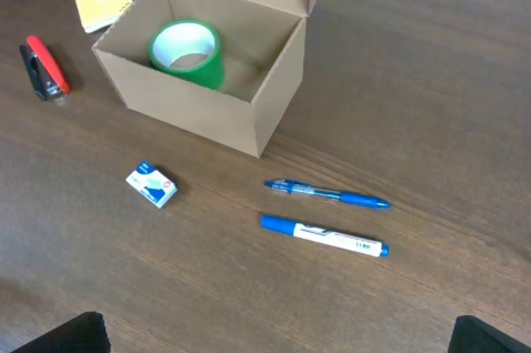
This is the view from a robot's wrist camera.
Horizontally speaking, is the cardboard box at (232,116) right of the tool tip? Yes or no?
No.
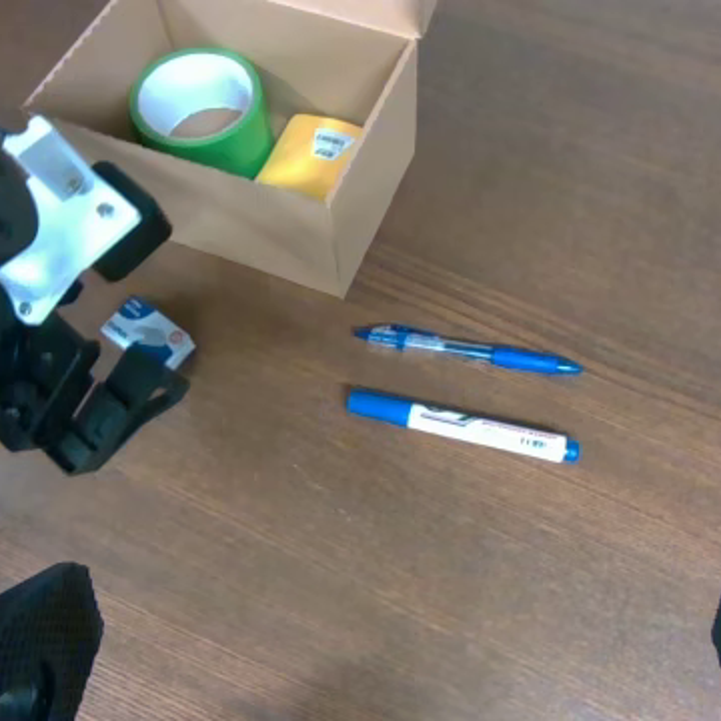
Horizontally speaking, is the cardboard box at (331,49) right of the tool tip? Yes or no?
No.
